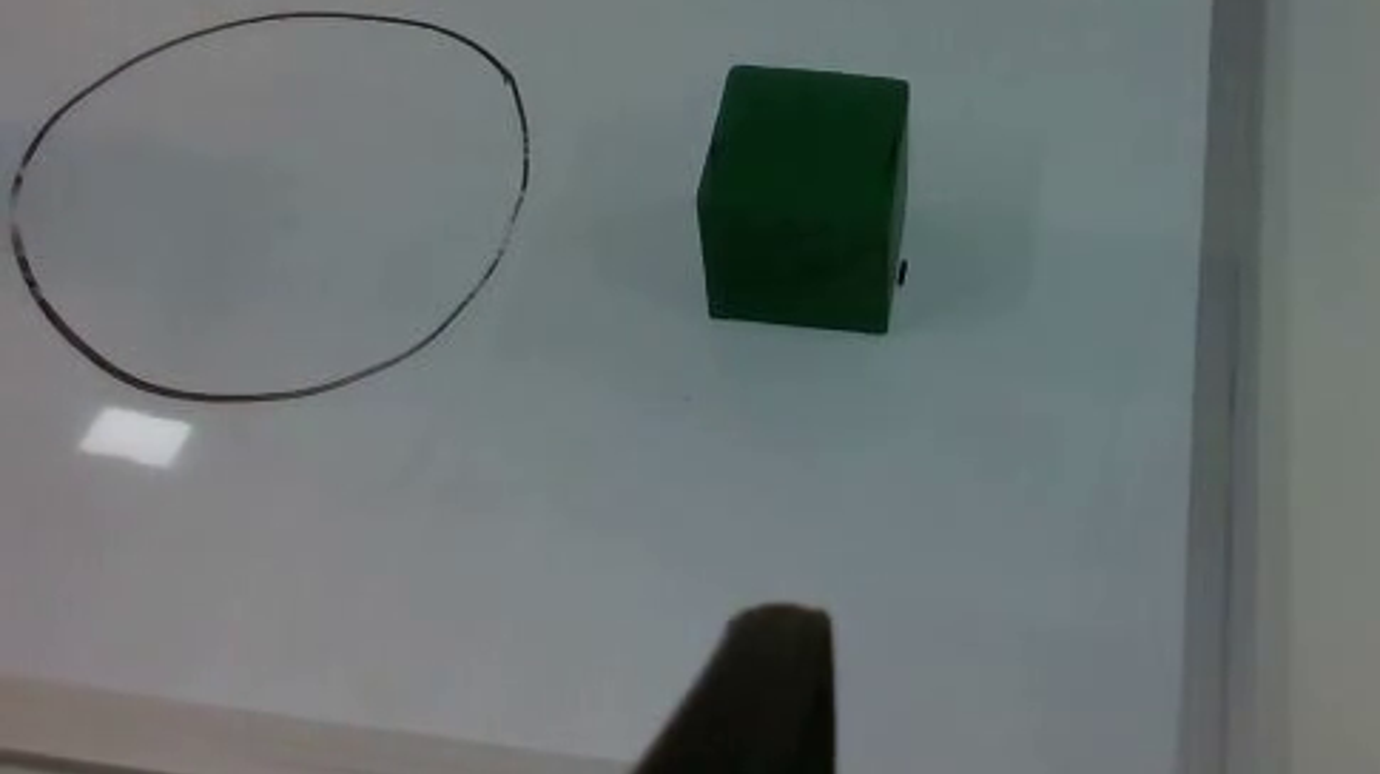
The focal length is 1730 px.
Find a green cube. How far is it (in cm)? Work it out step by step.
Position in the image: (806, 200)
Endpoints: (792, 325), (810, 73)
Size in the image = √((810 - 792)² + (325 - 73)²) = 253 px
Real size ≈ 6.8 cm
Depth = focal length · real size / size in the image = 1730 · 6.8 / 253 = 46.5 cm
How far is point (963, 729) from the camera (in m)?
0.394
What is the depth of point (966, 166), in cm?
50.7
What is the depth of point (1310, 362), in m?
0.467
